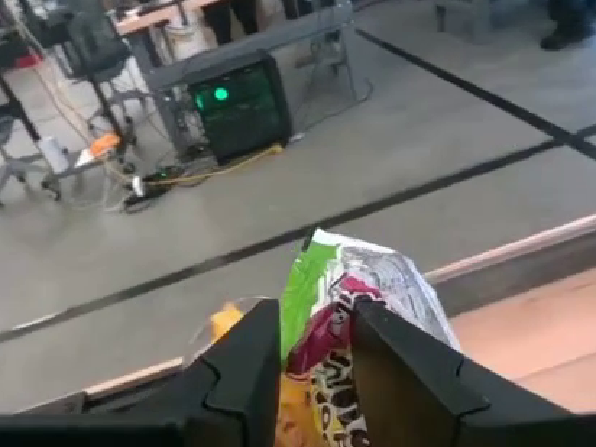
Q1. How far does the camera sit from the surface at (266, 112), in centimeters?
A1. 270.8 centimeters.

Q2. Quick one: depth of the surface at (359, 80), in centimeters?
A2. 326.3 centimeters.

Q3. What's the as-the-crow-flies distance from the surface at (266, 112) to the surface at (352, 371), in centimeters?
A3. 269.1 centimeters.

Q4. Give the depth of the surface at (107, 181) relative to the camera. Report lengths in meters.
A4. 3.095 meters.

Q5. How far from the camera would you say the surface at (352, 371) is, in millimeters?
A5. 109 millimeters.

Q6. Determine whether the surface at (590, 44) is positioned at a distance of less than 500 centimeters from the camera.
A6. Yes.

